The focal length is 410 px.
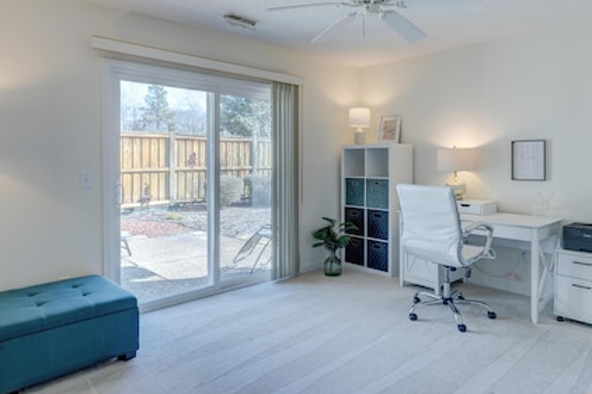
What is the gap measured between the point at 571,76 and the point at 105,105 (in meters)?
3.80

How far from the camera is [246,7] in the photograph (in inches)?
125

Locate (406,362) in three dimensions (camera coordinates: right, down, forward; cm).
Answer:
(69, 102, 255)

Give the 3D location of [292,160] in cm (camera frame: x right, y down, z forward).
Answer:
(-2, -40, 439)

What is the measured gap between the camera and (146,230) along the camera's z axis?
11.9 feet

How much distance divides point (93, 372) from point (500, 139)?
3.67 meters

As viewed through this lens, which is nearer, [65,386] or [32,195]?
[65,386]

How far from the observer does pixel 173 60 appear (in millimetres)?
3524

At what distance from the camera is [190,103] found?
3.76m

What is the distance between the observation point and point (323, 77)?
15.2 feet

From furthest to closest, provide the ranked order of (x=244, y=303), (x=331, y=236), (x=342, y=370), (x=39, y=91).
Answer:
(x=331, y=236) → (x=244, y=303) → (x=39, y=91) → (x=342, y=370)

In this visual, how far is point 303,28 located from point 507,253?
2.81 meters

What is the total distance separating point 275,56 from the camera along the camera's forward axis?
13.9ft

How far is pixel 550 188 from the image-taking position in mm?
3395

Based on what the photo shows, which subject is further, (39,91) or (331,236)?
(331,236)

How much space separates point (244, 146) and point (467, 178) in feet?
7.50

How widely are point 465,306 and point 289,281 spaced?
176cm

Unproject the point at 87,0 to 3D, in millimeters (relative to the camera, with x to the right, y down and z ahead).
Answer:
(-1505, -1450, 3148)

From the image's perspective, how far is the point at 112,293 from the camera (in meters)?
2.82

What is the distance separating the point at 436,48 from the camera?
4.04 metres

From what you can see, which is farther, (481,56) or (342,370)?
(481,56)

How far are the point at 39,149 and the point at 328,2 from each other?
227 cm

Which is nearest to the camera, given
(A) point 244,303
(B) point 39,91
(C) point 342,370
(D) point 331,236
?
(C) point 342,370
